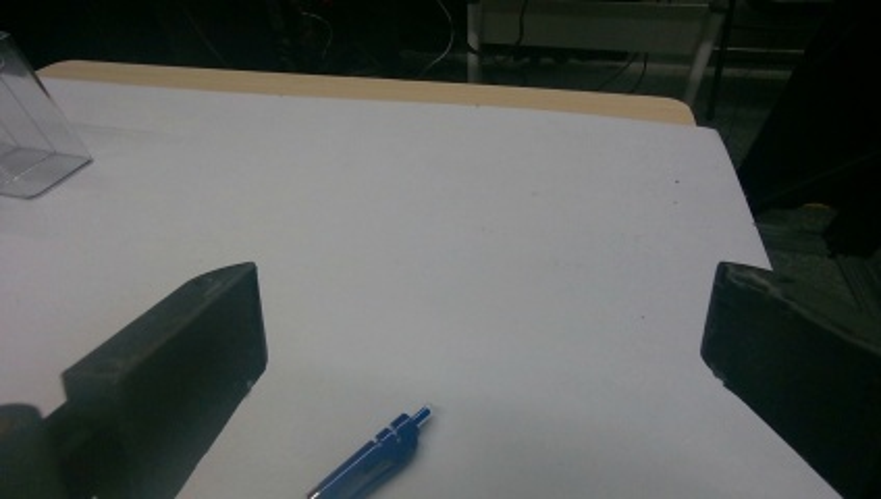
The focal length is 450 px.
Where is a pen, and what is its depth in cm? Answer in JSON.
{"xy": [377, 460], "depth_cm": 18.0}
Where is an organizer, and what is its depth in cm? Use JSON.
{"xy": [30, 136], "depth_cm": 31.9}
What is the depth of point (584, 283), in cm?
25.4
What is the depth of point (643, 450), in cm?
18.7
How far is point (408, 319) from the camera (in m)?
0.24
